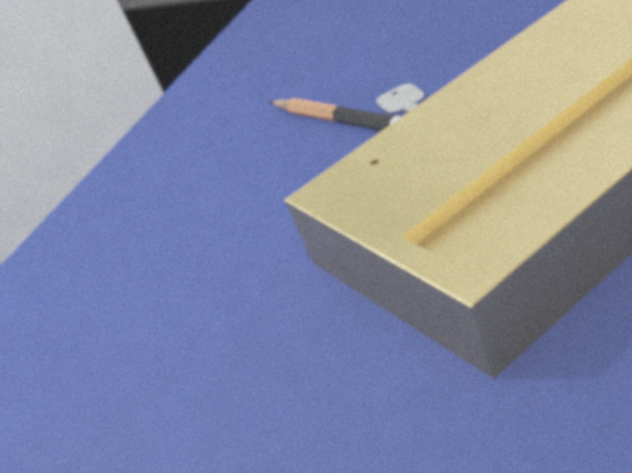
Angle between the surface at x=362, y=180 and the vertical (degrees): 90
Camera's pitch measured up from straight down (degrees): 55
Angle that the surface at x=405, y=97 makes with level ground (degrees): 0
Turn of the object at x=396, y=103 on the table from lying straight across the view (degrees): 68
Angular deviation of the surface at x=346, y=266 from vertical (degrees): 0
